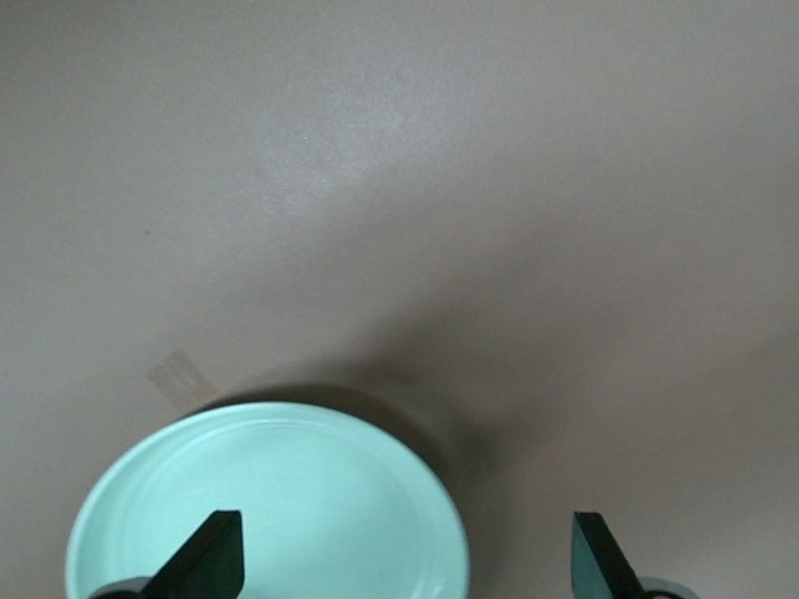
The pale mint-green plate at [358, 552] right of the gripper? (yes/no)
no

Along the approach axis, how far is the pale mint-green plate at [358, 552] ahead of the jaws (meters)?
0.135

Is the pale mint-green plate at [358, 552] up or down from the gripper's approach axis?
down

